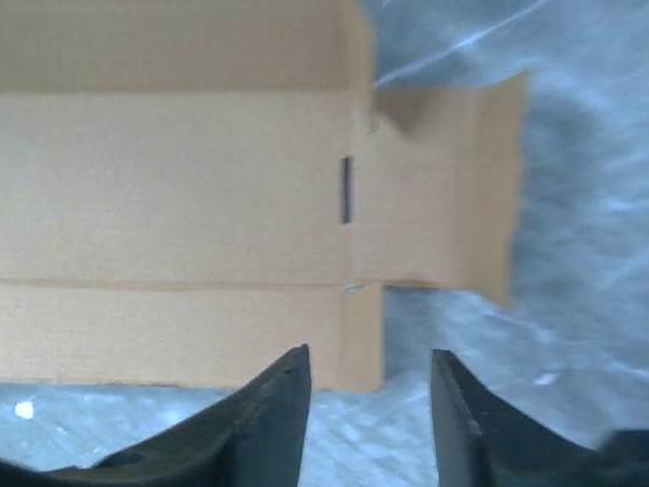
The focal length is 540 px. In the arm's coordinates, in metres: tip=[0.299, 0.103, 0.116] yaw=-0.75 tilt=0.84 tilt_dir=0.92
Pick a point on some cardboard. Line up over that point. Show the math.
Cardboard: at (156, 193)
Spot straight below the gripper: (406, 327)
Offset right in the image ≈ -0.119 m
Offset up in the image ≈ 0.064 m
Image right, in the arm's axes = (cos(yaw), sin(yaw)) = (cos(-0.75), sin(-0.75)) = (0.732, -0.682)
Image up, in the arm's axes = (-sin(yaw), cos(yaw)) = (0.682, 0.732)
Move = offset right · image right + offset up · image up = -0.119 · (0.732, -0.682) + 0.064 · (0.682, 0.732) = (-0.043, 0.128) m
Goal = tip + move = (0.299, 0.103) + (-0.043, 0.128) = (0.256, 0.231) m
Length of the move = √((-0.043)² + 0.128²) = 0.135 m
Lined up before the move (within 0.02 m)? 0.135 ≥ 0.02, so no
